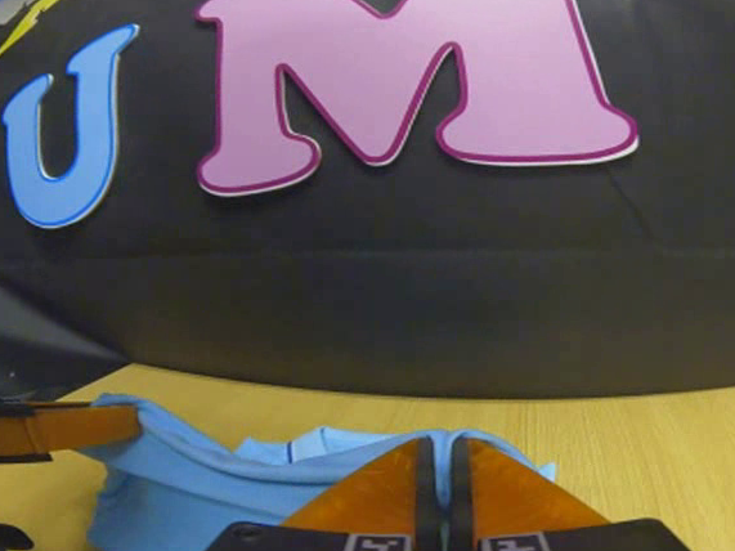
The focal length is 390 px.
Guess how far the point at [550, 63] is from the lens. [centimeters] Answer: About 23.3 centimeters
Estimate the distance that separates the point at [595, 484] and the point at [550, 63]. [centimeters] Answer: About 41.0 centimeters
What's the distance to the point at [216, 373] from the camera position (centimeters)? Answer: About 55.4 centimeters
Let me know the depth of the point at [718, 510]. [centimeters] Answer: About 14.5 centimeters
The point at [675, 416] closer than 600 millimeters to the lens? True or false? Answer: True
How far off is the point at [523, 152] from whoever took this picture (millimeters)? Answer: About 278 millimeters
